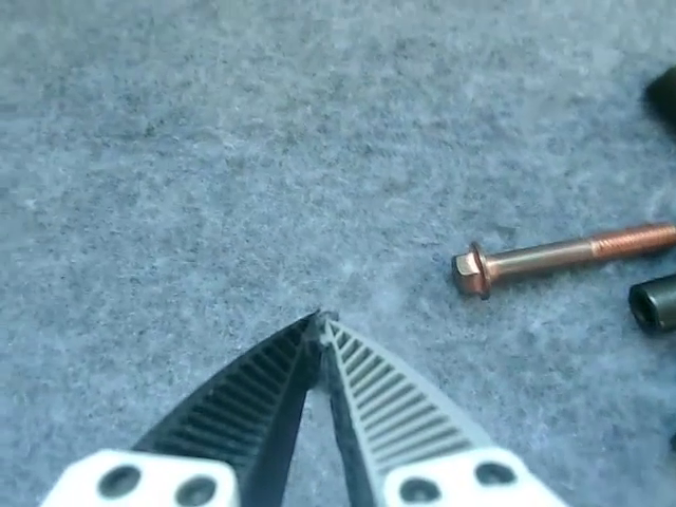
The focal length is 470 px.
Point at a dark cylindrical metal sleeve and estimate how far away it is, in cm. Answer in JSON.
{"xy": [655, 303], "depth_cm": 15.2}
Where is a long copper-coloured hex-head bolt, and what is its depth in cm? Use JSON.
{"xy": [559, 250], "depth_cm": 16.4}
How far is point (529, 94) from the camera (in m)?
0.176
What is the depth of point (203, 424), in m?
0.089
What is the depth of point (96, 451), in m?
0.193
